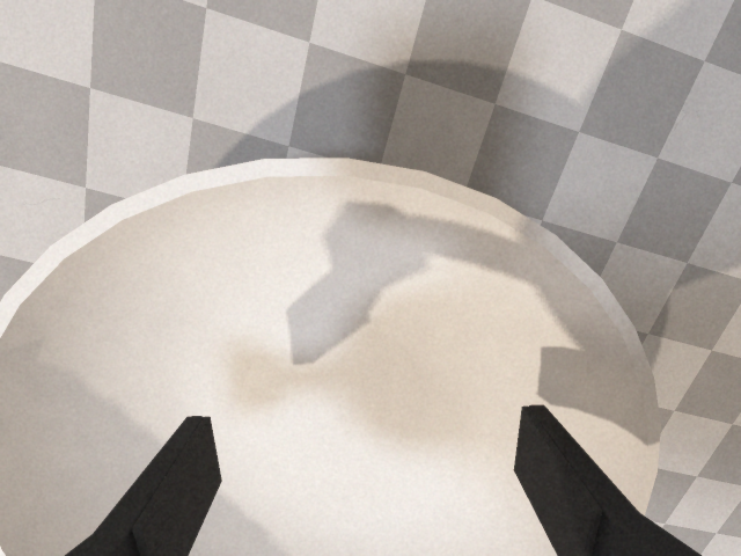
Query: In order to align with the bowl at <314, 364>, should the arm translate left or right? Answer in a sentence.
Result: Pretty sure it's left.
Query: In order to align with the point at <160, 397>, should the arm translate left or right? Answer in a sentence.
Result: Pretty sure it's left.
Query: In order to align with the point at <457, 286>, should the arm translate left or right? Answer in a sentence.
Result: Pretty sure it's right.
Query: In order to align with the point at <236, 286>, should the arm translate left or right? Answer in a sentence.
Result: Pretty sure it's left.
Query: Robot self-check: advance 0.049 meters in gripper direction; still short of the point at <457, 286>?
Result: no
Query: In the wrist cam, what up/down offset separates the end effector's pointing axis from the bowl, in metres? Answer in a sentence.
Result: I'd say 0.005 meters up.
